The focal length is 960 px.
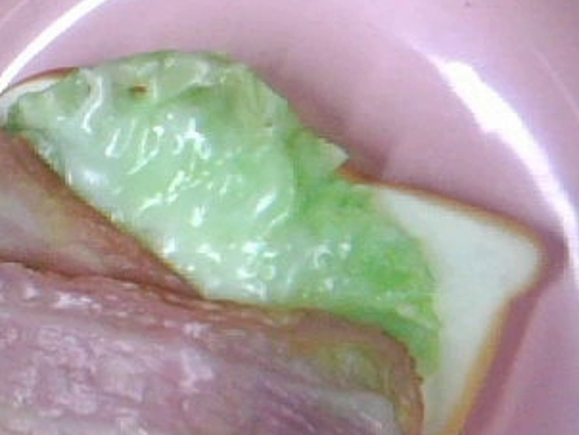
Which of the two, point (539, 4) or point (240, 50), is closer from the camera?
point (539, 4)

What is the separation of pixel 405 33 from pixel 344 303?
0.062m

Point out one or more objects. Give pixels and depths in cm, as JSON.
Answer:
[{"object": "sandwich", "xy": [231, 190], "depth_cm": 20.2}]

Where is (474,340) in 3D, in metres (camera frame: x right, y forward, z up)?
(0.036, 0.190, -0.024)

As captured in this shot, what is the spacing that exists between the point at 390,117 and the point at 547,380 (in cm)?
6.4

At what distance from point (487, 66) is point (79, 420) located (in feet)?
0.370

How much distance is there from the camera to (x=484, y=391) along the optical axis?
20.6 centimetres

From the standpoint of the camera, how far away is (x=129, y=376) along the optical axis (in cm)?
19.3

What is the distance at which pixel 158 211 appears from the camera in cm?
20.5

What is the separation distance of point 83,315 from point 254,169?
47mm

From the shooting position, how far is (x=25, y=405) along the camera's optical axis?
200mm

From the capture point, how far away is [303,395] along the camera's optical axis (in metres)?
0.189

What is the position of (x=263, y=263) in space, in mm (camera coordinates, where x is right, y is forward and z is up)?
(-5, 200, -10)

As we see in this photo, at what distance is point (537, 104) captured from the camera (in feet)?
0.660

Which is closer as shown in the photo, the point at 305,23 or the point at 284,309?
the point at 284,309

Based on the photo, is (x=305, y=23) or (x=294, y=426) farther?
(x=305, y=23)

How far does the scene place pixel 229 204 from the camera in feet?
0.663

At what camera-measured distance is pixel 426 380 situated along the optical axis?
189mm
